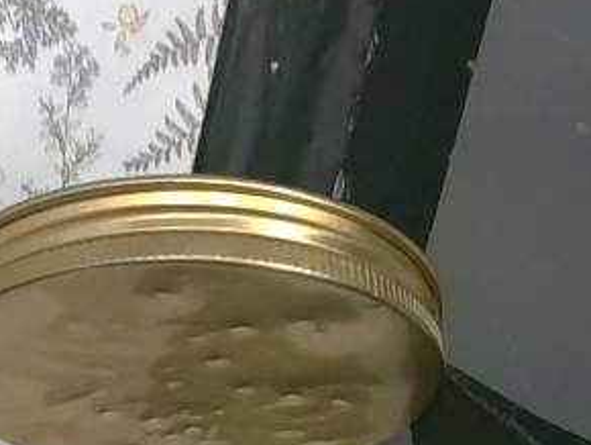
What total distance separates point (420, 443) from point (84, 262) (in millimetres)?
71

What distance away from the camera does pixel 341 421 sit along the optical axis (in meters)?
0.138

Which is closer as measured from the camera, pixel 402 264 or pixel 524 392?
pixel 402 264

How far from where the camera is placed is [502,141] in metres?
0.396

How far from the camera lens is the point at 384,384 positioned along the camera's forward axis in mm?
130

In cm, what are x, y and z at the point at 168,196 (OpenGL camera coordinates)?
(-1.8, 0.4, -11.1)

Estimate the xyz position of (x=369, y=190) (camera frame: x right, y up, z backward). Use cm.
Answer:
(3.2, 1.4, -36.5)

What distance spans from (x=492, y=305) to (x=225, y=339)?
0.315 metres

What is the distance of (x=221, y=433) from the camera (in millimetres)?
138

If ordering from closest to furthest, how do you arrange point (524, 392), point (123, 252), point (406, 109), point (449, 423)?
point (123, 252)
point (449, 423)
point (406, 109)
point (524, 392)

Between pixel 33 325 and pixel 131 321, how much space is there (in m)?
0.014

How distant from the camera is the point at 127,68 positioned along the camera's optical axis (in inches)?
11.97

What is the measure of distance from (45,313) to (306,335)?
0.038m

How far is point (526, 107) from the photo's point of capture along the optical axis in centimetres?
39.9

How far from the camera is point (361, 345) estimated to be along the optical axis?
0.393ft

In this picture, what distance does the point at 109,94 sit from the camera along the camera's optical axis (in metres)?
0.302

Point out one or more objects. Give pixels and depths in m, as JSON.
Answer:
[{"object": "round gold lid", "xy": [190, 362], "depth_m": 0.120}]

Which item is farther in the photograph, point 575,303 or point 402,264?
point 575,303
